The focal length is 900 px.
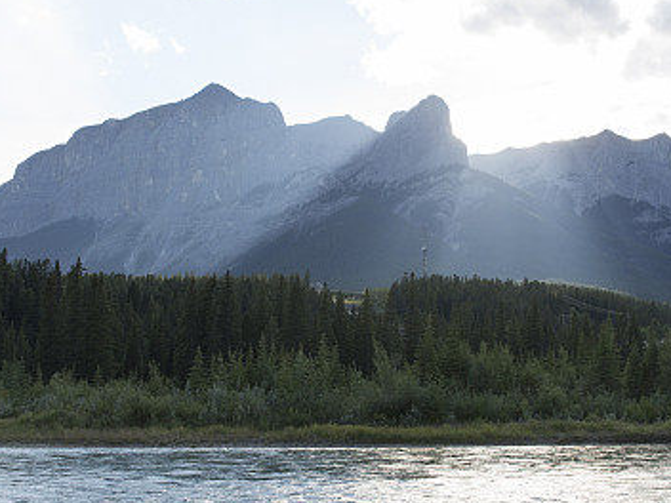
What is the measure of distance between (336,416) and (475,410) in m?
10.0

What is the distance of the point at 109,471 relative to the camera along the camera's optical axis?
39780mm

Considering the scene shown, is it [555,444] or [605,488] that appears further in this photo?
[555,444]

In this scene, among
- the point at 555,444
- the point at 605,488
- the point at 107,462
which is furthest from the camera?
the point at 555,444

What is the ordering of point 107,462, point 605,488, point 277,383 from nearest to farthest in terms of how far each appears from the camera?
point 605,488 → point 107,462 → point 277,383

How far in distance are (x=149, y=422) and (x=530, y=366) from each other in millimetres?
30655

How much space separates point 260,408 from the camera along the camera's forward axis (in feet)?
204

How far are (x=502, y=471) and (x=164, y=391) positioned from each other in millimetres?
35907

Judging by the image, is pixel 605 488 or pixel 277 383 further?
pixel 277 383

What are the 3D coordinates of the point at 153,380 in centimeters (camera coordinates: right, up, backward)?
(-1375, -994, -7057)

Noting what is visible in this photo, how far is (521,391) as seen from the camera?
6949cm

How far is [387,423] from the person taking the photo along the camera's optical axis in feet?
202

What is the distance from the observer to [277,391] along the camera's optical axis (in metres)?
64.3

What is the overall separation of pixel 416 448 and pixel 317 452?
6.16 metres

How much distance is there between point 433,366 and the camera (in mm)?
72214

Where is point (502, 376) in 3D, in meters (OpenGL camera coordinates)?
(13.57, -10.17, -71.92)

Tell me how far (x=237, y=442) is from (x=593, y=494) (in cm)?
2960

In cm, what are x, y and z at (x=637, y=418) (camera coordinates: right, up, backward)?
(2196, -1214, -6320)

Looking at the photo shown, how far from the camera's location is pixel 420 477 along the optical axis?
36.7 metres

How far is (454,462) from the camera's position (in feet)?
143

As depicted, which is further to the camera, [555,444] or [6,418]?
[6,418]

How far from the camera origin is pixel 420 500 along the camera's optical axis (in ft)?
97.1

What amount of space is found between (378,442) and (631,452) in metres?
15.9
